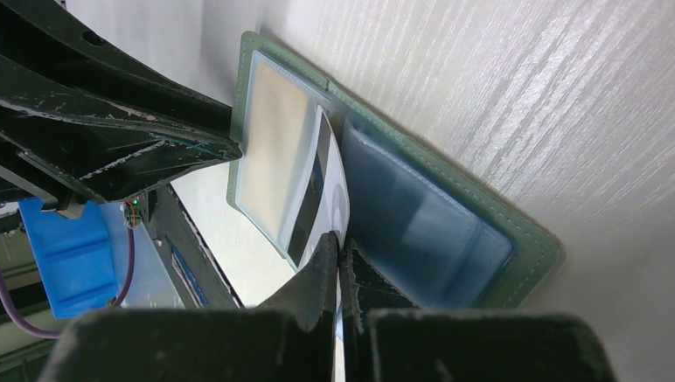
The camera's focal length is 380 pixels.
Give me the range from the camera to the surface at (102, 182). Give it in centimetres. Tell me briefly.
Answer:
The surface at (102, 182) appears at a camera distance of 19.8 centimetres.
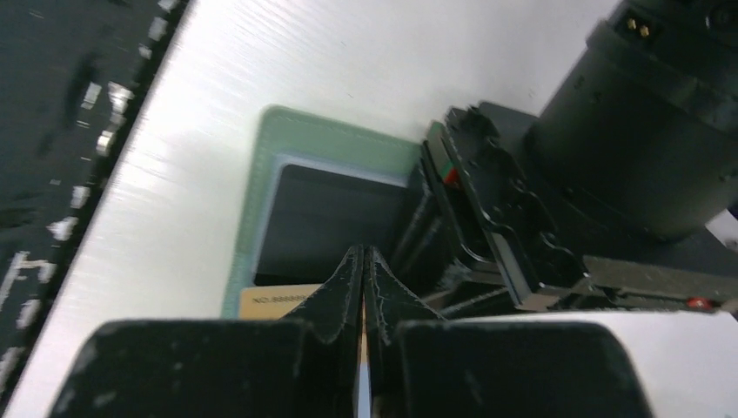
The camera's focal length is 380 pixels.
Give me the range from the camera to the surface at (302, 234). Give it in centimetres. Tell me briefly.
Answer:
The surface at (302, 234) appears at a camera distance of 16.1 centimetres.
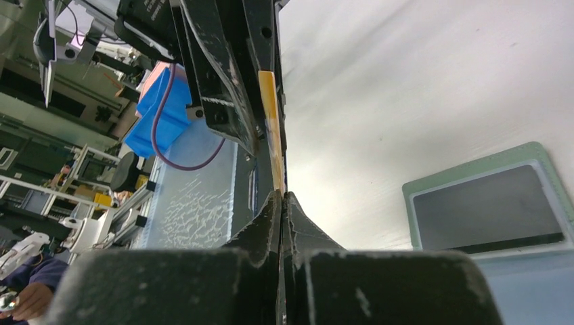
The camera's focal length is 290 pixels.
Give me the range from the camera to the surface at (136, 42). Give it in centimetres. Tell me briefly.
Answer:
The surface at (136, 42) appears at a camera distance of 27.0 centimetres.
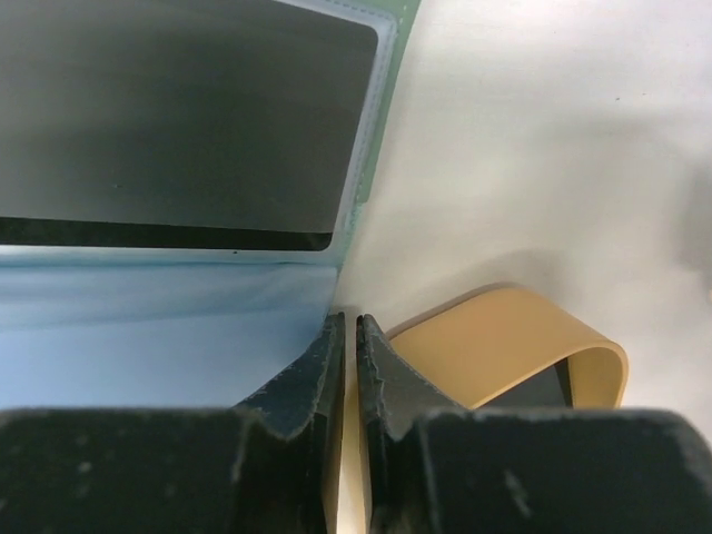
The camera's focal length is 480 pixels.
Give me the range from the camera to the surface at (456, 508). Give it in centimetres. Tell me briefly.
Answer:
The surface at (456, 508) appears at a camera distance of 3.0 centimetres.
